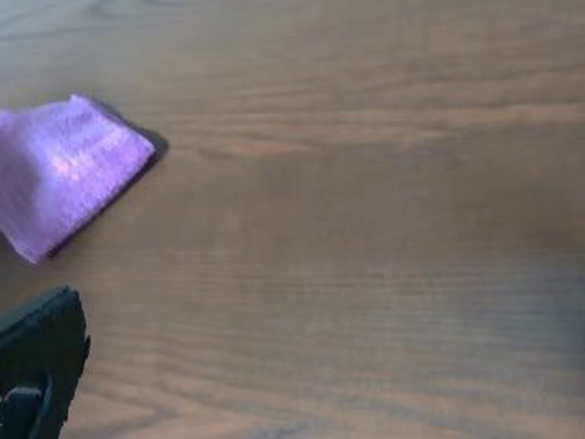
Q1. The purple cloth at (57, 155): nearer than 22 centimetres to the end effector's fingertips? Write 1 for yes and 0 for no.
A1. 0

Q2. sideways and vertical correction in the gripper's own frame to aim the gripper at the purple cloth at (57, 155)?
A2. left: 22.2 centimetres, down: 10.9 centimetres

